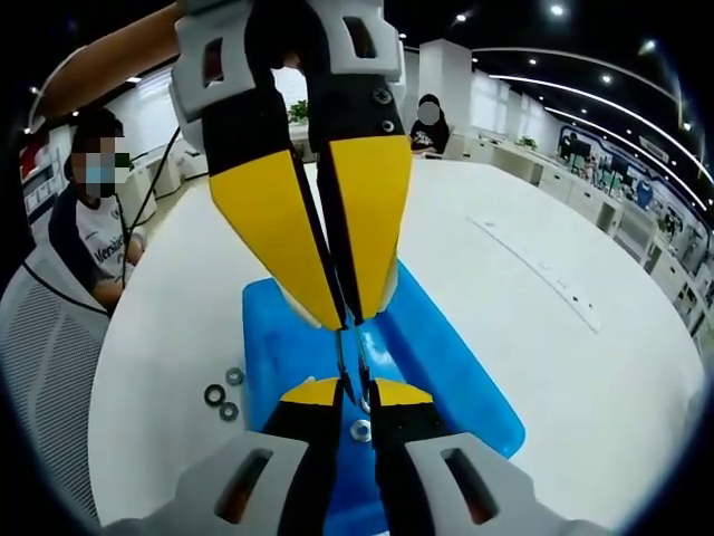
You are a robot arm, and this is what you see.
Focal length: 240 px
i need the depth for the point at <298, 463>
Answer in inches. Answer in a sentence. Relative to the camera, the point at <298, 463> sits at a depth of 1.8 in.
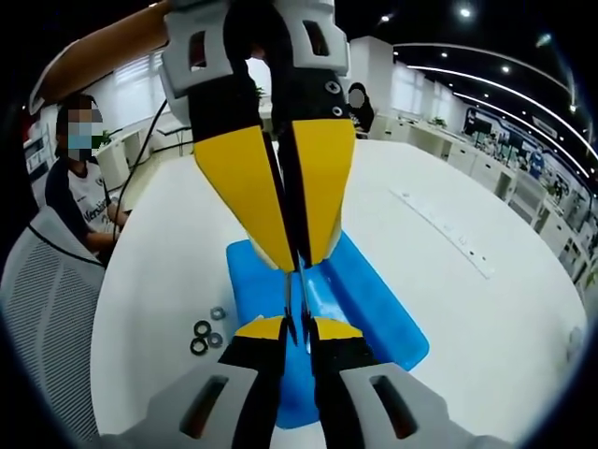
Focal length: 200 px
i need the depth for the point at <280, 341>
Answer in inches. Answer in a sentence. Relative to the camera, the point at <280, 341> sits at a depth of 3.0 in.
